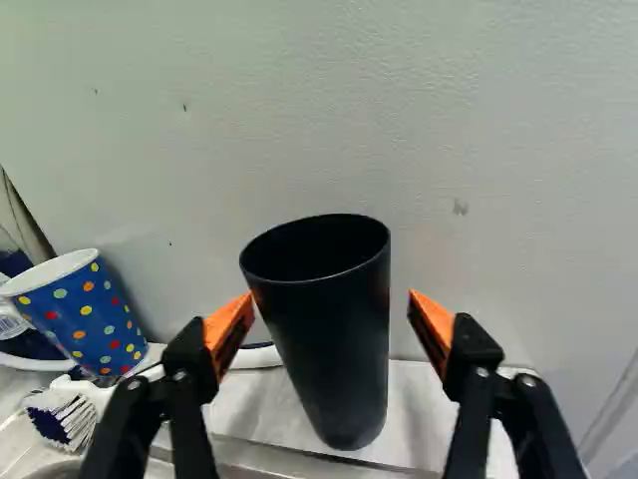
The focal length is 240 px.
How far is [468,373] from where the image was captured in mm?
111

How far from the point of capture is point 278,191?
0.656ft

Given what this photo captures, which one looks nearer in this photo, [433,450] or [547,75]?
[547,75]

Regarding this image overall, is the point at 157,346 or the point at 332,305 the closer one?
the point at 332,305

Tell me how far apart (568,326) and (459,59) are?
22.8 centimetres

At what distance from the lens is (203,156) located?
0.657ft

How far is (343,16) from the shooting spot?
0.463ft

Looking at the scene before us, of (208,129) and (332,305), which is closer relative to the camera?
(332,305)

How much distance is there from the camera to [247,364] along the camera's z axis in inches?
10.42

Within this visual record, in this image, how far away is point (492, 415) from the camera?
0.10 meters

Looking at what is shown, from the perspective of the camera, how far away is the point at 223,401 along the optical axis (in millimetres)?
242

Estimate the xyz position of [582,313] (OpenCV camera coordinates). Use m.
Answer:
(0.211, 0.054, 0.192)

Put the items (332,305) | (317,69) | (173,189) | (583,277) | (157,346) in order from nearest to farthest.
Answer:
1. (332,305)
2. (317,69)
3. (583,277)
4. (173,189)
5. (157,346)

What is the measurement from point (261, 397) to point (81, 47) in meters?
0.34

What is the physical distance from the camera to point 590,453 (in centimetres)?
26.7

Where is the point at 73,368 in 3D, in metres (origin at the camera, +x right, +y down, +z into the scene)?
(-0.280, 0.132, 0.252)

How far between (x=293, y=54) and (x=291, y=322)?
0.555 ft

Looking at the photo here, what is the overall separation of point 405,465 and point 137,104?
35.5cm

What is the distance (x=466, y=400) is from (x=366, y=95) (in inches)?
7.00

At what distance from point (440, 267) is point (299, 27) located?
0.20m

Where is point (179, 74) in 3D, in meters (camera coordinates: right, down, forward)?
(-0.111, -0.131, 0.175)

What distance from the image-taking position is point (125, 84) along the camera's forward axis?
187 millimetres

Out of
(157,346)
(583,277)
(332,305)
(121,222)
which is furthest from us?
(157,346)
